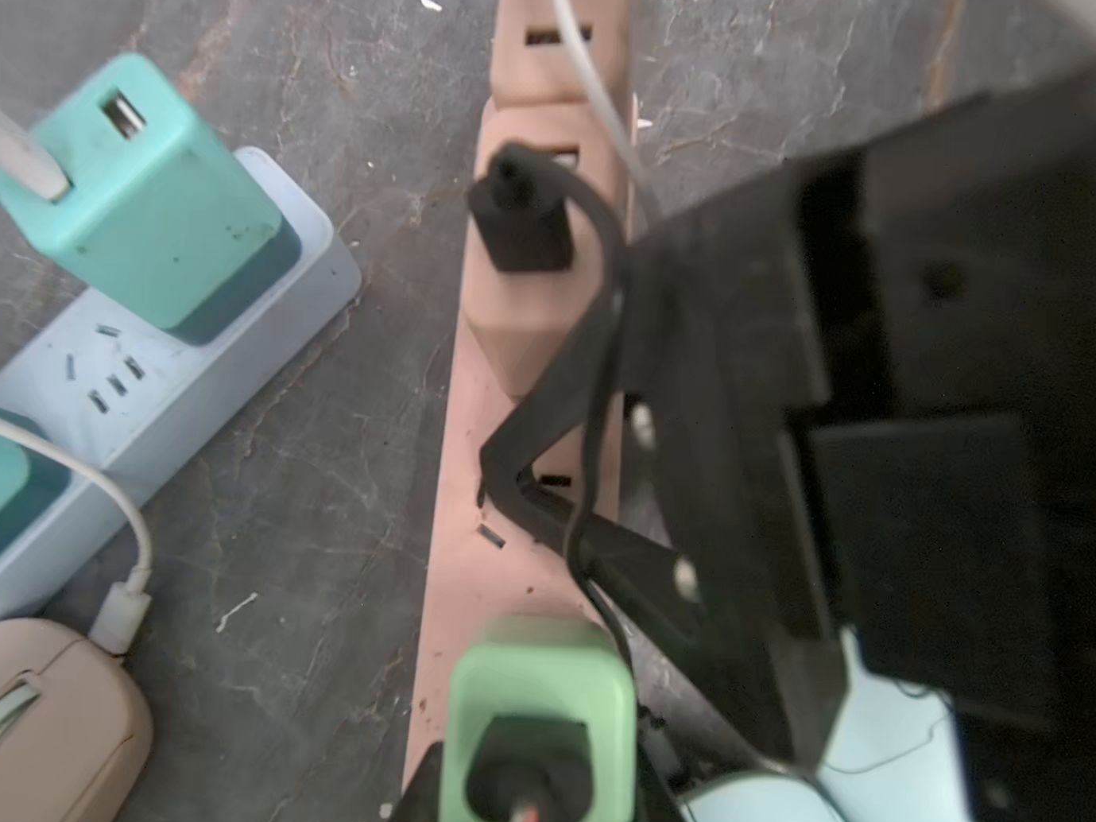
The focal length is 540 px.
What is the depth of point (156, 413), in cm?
14.6
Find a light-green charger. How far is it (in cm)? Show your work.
Position in the image: (168, 229)
Endpoints: (75, 275), (223, 143)
Span in pixels = sqrt((223 - 75)^2 + (275 - 143)^2) = 198 px
True span: about 3.9 cm
Depth = focal length * true span / span in pixels = 540 * 3.9 / 198 = 10.6 cm
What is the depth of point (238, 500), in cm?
16.9
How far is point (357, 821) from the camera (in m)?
0.150
